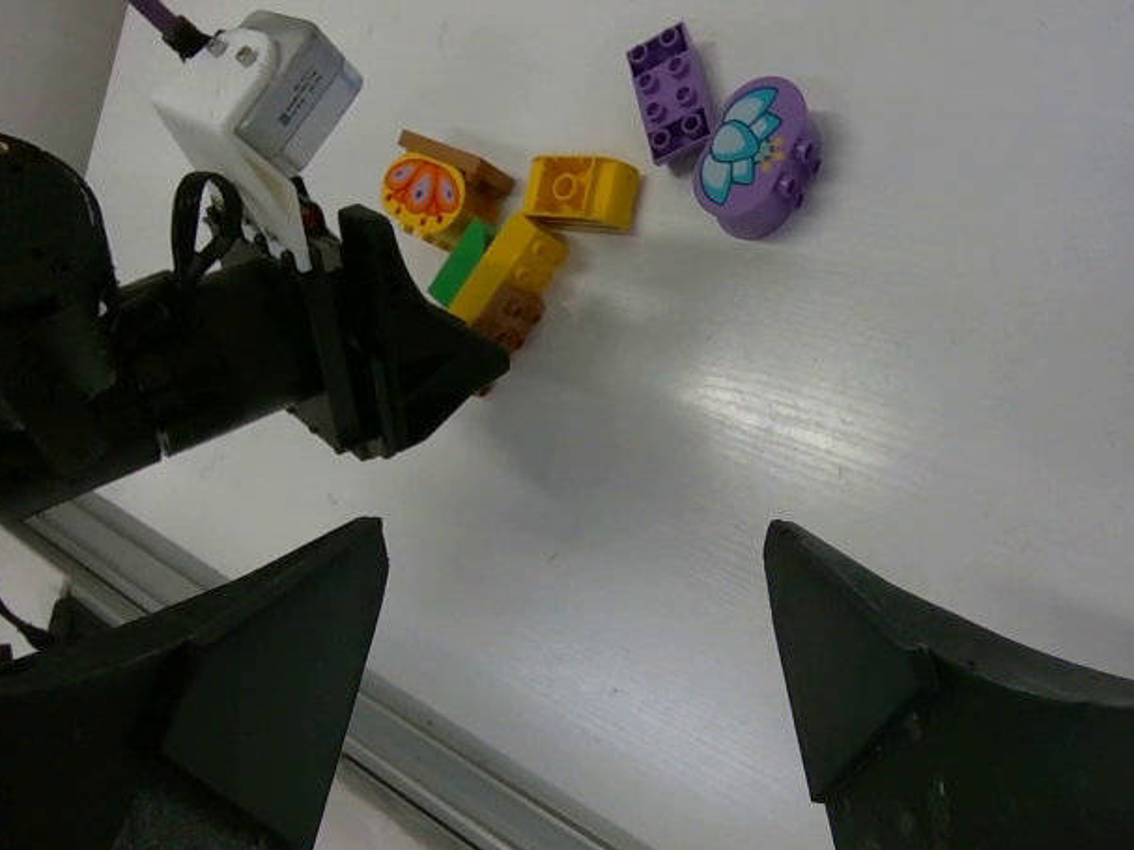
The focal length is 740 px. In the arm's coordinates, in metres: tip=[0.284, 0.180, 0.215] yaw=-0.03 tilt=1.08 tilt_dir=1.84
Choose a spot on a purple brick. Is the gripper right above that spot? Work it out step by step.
Purple brick: at (673, 98)
Where the gripper would land: (808, 539)
Offset right in the picture ≈ -0.050 m
Offset up in the picture ≈ 0.207 m
Picture right, in the arm's axes = (cos(yaw), sin(yaw)) = (cos(-0.03), sin(-0.03)) = (1.000, -0.030)
Picture up, in the arm's axes = (-sin(yaw), cos(yaw)) = (0.030, 1.000)
Move = offset right × picture right + offset up × picture up = -0.050 × (1.000, -0.030) + 0.207 × (0.030, 1.000) = (-0.044, 0.208) m
Target = tip + move = (0.284, 0.180) + (-0.044, 0.208) = (0.240, 0.388) m
Distance to move = √((-0.044)² + 0.208²) = 0.213 m
Lined up (within 0.02 m)? 0.213 ≥ 0.02, so no
